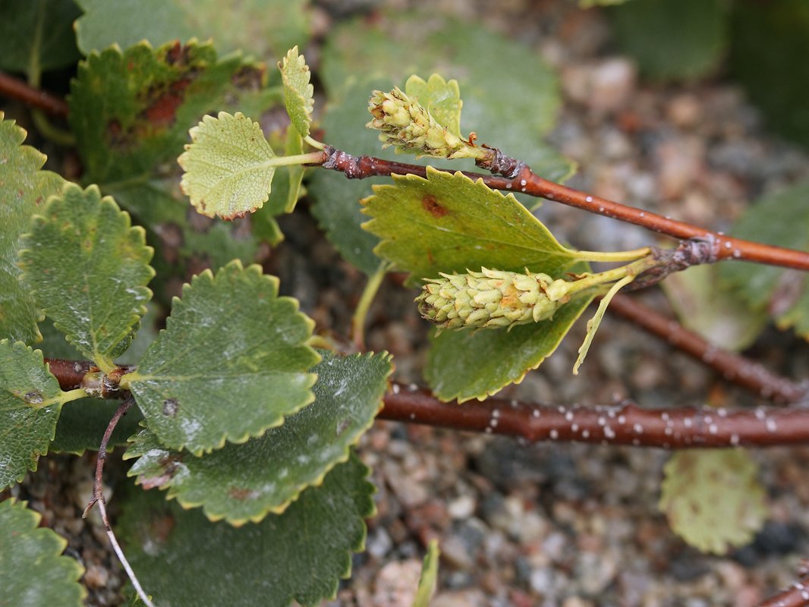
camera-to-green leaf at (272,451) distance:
12.8 cm
